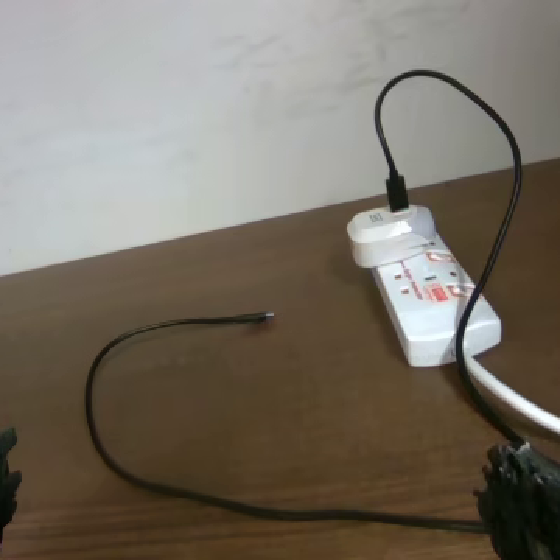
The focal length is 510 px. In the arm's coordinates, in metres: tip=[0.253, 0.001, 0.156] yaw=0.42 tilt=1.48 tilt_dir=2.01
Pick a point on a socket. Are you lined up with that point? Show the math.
Socket: pixel (430, 294)
Spot straight below the gripper: below the picture
Offset right in the picture ≈ 0.097 m
Offset up in the picture ≈ 0.250 m
Picture right, in the arm's axes = (cos(yaw), sin(yaw)) = (cos(0.42), sin(0.42)) = (0.913, 0.408)
Picture up, in the arm's axes = (-sin(yaw), cos(yaw)) = (-0.408, 0.913)
Move = offset right * picture right + offset up * picture up = 0.097 * (0.913, 0.408) + 0.250 * (-0.408, 0.913) = (-0.013, 0.268) m
New position = tip + move = (0.253, 0.001) + (-0.013, 0.268) = (0.240, 0.269) m
Distance to move = sqrt((-0.013)^2 + 0.268^2) = 0.268 m
Lined up (within 0.02 m)? 0.268 >= 0.02, so no
